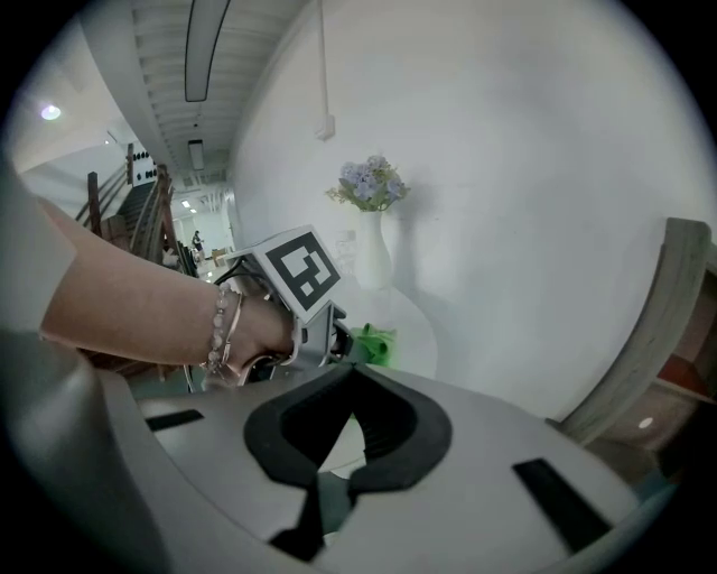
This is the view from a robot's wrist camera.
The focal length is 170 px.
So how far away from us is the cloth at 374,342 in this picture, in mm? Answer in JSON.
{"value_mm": 220}
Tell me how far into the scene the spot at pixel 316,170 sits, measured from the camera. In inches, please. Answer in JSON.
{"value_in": 27.7}
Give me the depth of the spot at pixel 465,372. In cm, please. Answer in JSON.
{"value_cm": 45.3}
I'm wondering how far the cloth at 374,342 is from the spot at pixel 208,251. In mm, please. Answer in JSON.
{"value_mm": 5796}
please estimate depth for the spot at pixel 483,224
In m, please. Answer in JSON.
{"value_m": 0.332}
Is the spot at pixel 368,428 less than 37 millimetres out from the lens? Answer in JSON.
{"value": false}
